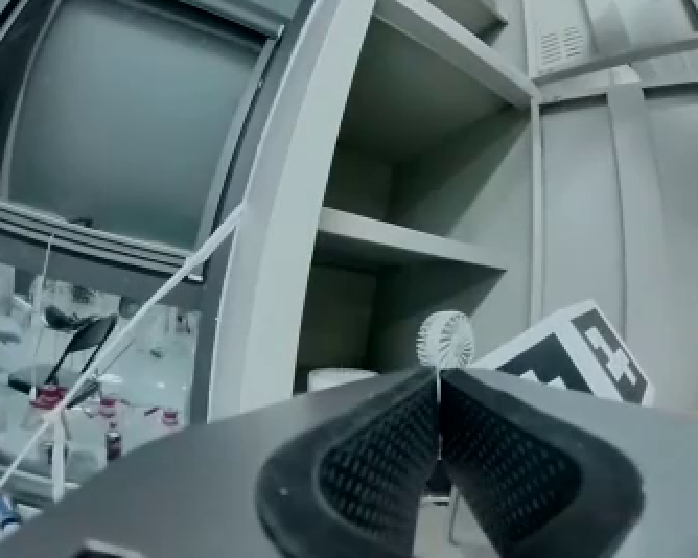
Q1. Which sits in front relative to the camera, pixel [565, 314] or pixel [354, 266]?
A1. Pixel [565, 314]

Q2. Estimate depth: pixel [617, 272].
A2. 0.246 meters

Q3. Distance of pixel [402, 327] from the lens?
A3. 0.576 meters

